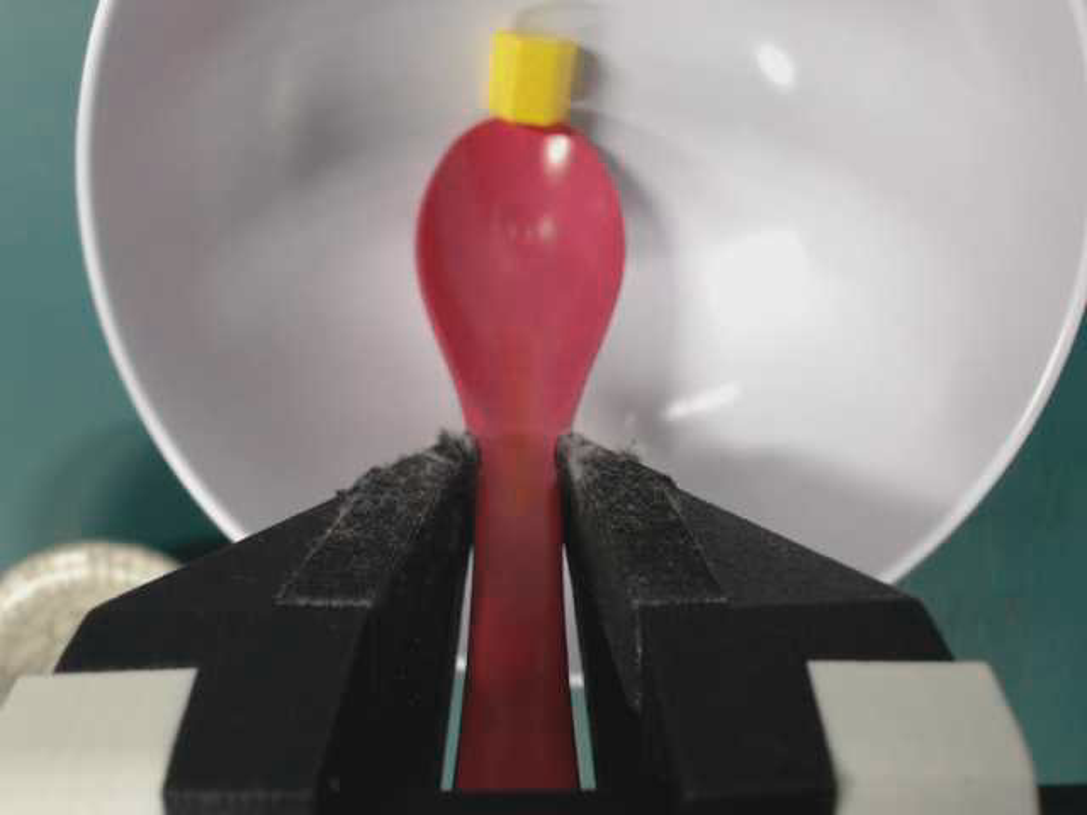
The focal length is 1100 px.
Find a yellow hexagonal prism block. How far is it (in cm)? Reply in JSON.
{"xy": [532, 77], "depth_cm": 19.4}
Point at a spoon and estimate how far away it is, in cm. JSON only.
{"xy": [518, 253], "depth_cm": 18.6}
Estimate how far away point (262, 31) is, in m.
0.184
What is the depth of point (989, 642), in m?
0.255
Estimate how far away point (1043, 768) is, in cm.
26.2
